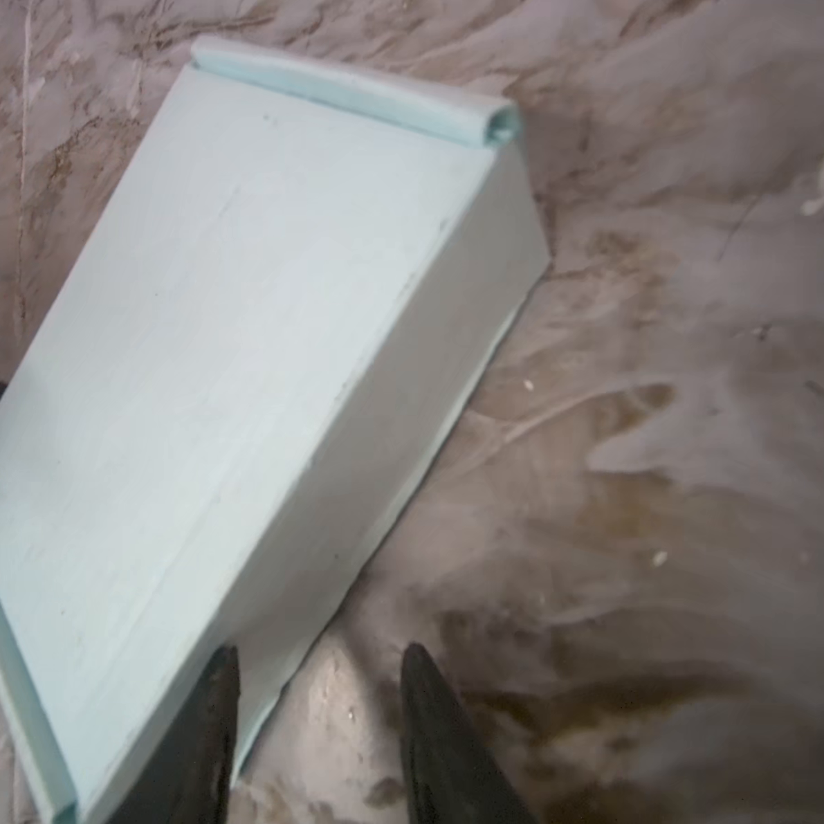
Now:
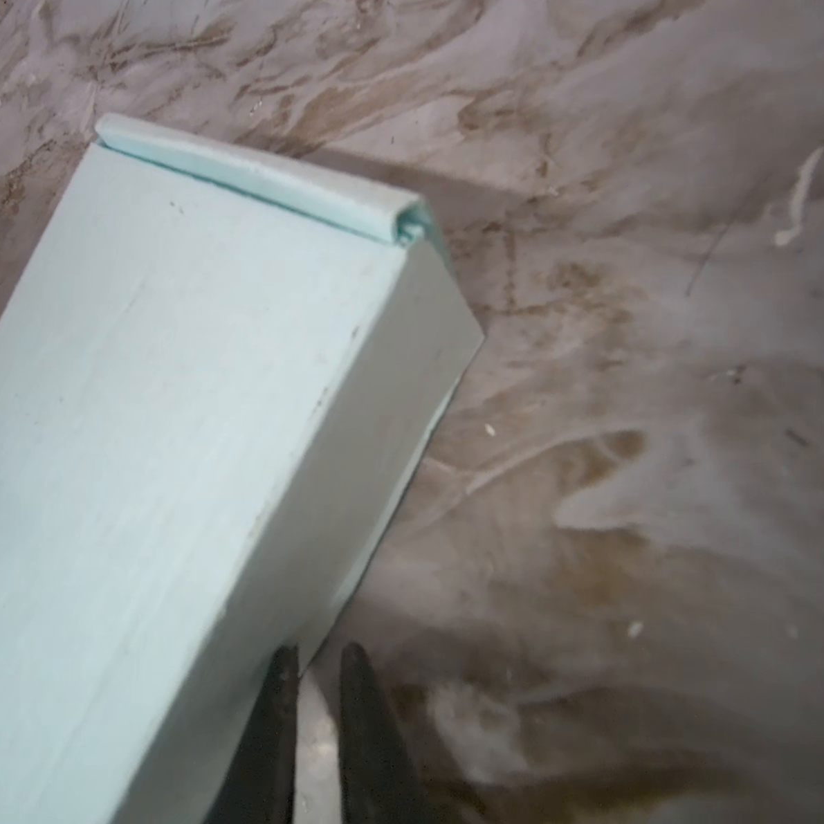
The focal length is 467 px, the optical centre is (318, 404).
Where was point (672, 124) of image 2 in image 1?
[710, 101]
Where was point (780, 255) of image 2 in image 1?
[807, 223]
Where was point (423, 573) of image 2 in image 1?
[463, 513]
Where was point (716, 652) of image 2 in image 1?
[733, 577]
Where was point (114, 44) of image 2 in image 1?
[159, 23]
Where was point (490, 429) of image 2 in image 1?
[528, 384]
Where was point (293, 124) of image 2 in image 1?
hidden
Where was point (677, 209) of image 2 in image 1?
[712, 181]
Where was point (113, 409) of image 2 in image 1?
[186, 359]
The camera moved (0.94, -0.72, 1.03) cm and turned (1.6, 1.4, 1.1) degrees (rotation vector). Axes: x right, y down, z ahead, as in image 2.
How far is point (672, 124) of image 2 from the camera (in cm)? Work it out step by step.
In image 1: (710, 101)
Lens distortion: small, but non-square pixels can throw off triangulation
Estimated depth ≈ 9.5 cm
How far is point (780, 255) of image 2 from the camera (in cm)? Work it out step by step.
In image 1: (807, 223)
Lens distortion: small, but non-square pixels can throw off triangulation
Estimated depth ≈ 8.2 cm
